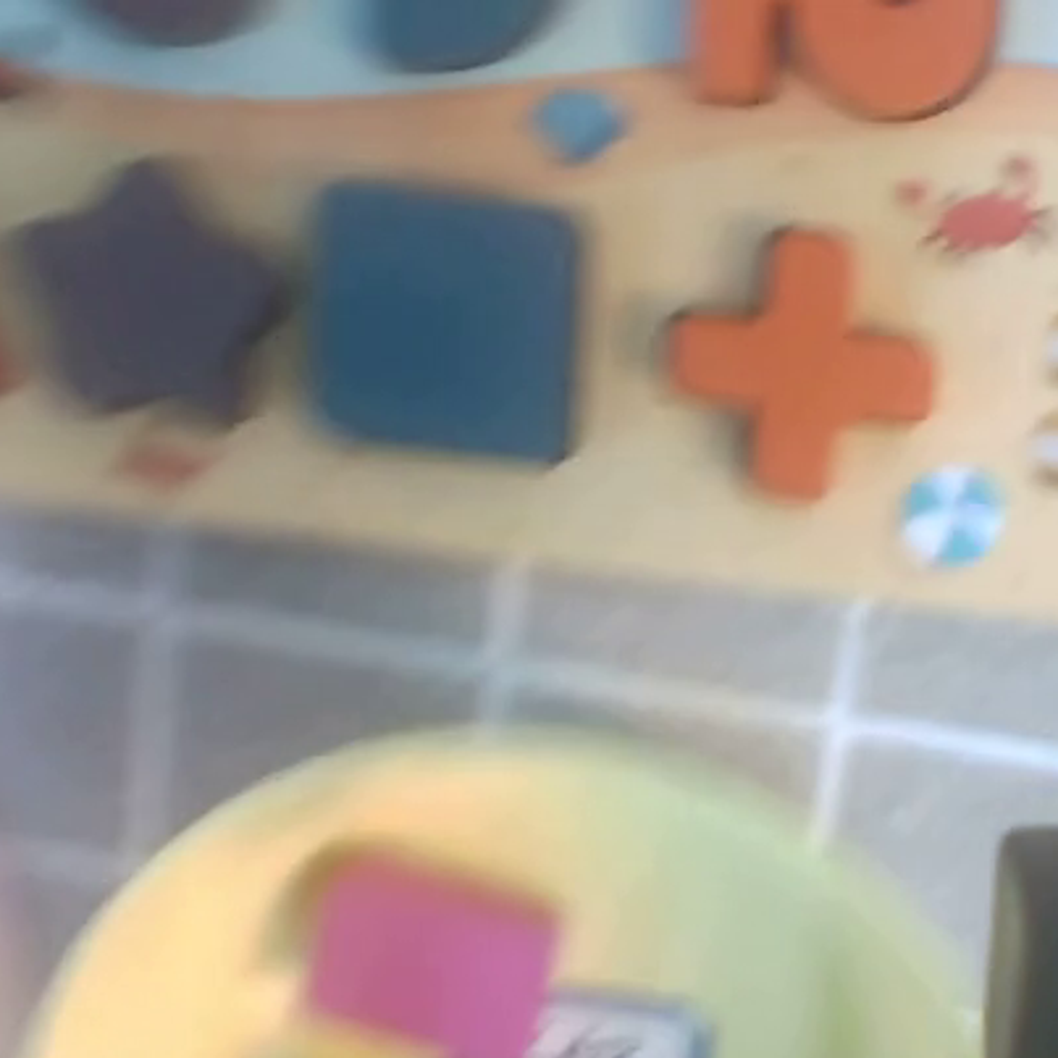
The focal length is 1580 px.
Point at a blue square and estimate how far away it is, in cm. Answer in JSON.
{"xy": [442, 290], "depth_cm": 20.4}
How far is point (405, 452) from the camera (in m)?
0.216
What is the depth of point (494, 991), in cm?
21.8
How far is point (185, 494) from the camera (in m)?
0.220
